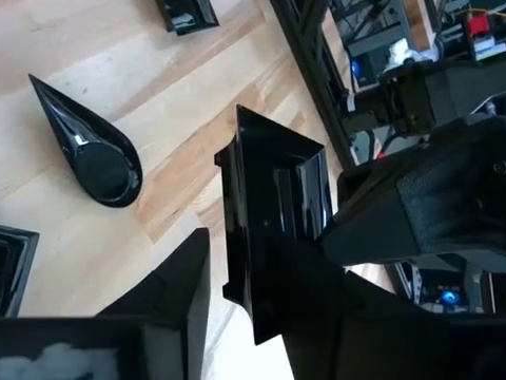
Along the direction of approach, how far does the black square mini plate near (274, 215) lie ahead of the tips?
Around 0.7 cm to go.

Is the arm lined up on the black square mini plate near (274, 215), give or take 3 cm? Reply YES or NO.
YES

